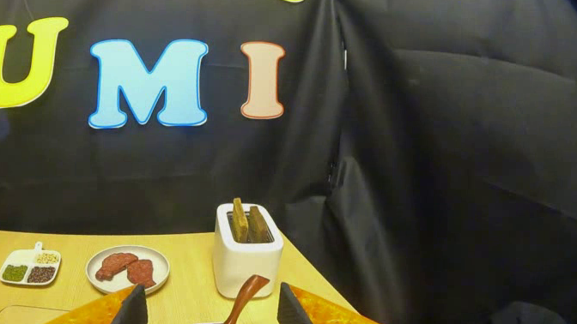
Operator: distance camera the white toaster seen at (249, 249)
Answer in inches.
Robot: About 19.7 in.
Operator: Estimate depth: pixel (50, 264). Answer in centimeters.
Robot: 43.9 cm.
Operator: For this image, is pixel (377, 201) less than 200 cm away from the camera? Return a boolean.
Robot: true
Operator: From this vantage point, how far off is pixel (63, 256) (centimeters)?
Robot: Depth: 51.1 cm.
